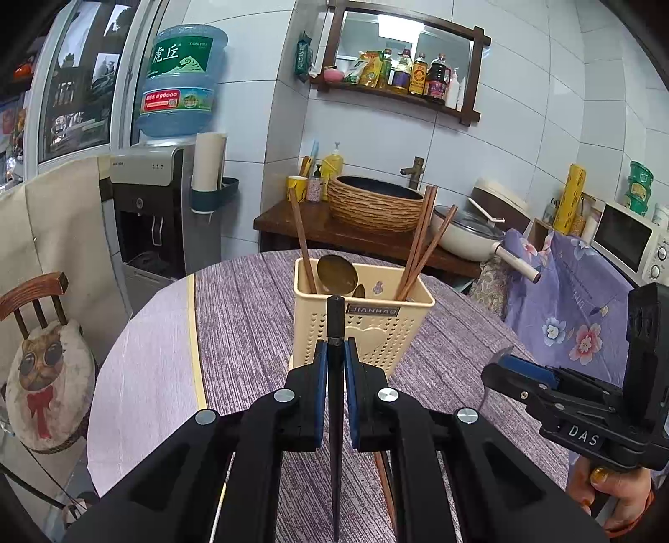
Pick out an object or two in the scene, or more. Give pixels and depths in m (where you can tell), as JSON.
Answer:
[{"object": "spoon", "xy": [337, 274], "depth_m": 0.255}, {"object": "black chopstick", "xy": [335, 322], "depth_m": 0.125}, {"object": "cream perforated utensil holder", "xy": [364, 326], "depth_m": 0.251}, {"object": "cat cushion", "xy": [46, 376]}, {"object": "woven basket", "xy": [372, 205], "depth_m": 0.764}]

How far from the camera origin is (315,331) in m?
0.248

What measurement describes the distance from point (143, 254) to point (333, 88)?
1.057 metres

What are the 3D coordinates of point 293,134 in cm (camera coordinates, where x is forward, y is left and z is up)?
(94.8, 17.6, 61.7)

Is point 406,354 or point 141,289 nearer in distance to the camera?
point 406,354

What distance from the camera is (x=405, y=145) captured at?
1017mm

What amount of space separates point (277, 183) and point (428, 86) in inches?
29.83

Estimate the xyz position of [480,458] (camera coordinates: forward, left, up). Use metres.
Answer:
(0.042, -0.034, -0.042)

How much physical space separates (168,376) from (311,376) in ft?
0.964

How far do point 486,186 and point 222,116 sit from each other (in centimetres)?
105.3

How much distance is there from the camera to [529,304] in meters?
0.695

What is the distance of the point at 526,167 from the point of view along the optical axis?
0.935 m

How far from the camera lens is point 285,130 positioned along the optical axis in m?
0.853

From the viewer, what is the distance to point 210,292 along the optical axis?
43.3cm

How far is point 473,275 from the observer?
789 millimetres

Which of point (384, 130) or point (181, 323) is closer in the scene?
point (181, 323)

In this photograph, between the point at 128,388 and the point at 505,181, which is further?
the point at 505,181

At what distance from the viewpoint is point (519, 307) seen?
0.701 metres
